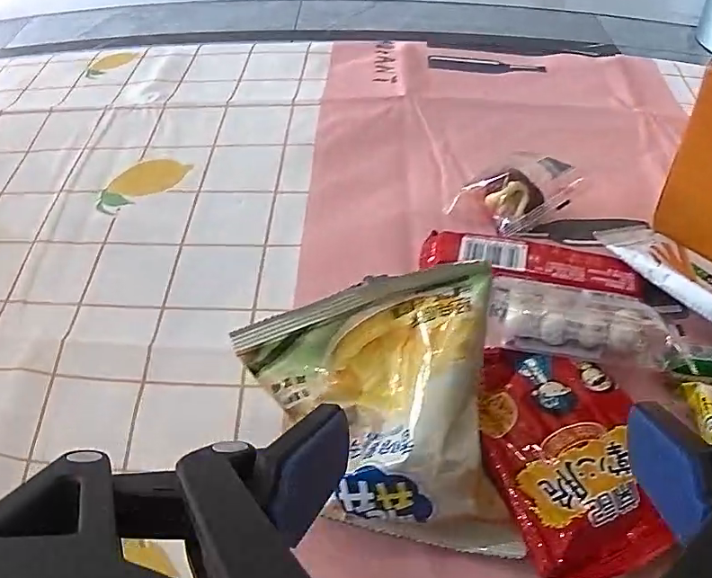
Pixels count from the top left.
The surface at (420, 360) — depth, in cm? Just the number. 23.0
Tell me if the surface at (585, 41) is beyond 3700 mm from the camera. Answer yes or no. no
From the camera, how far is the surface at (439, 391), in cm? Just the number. 22.3
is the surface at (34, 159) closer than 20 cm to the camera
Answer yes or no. no
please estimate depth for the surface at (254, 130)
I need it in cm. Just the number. 45.3
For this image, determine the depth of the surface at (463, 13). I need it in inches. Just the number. 63.4
